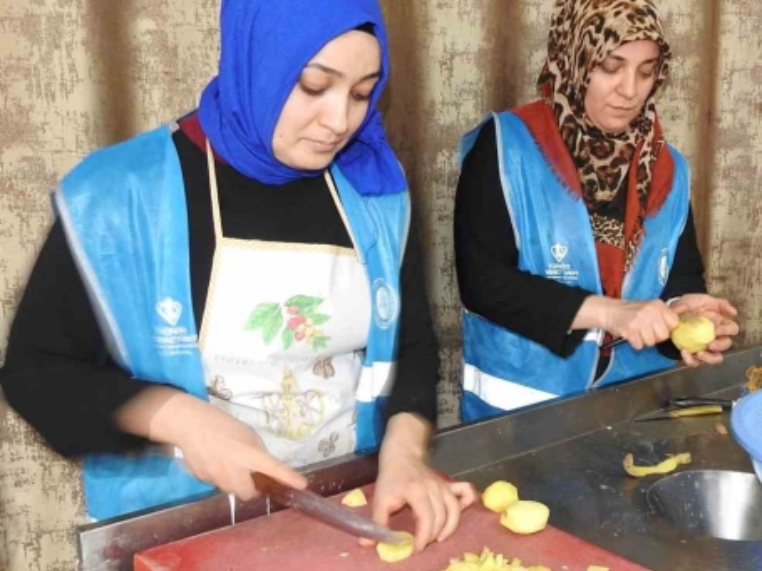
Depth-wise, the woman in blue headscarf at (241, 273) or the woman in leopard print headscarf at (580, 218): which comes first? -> The woman in blue headscarf
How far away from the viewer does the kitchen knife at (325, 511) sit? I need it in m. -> Approx. 1.275 m
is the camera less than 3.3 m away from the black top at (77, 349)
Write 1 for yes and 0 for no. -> 1
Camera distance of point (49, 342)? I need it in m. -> Approx. 1.419 m
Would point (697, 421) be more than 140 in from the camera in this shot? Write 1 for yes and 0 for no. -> 0
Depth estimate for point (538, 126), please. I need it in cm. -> Approx. 205.7 cm
